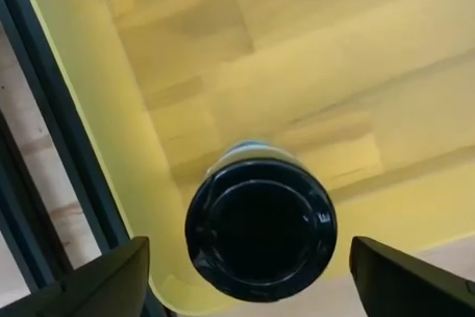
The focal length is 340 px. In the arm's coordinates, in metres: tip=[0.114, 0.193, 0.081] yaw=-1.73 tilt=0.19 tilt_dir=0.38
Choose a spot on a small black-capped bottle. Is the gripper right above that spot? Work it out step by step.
Small black-capped bottle: at (261, 226)
Going straight down, the gripper lands at: (252, 249)
Offset right in the picture ≈ 0.002 m
Offset up in the picture ≈ 0.011 m
Picture right, in the arm's axes = (cos(yaw), sin(yaw)) = (cos(-1.73), sin(-1.73)) = (-0.159, -0.987)
Picture up, in the arm's axes = (-sin(yaw), cos(yaw)) = (0.987, -0.159)
Move = offset right × picture right + offset up × picture up = 0.002 × (-0.159, -0.987) + 0.011 × (0.987, -0.159) = (0.011, -0.004) m
New position = tip + move = (0.114, 0.193) + (0.011, -0.004) = (0.125, 0.189) m
Length of the move = √(0.011² + (-0.004)²) = 0.012 m
Lined up (within 0.02 m)? 0.012 < 0.02, so yes
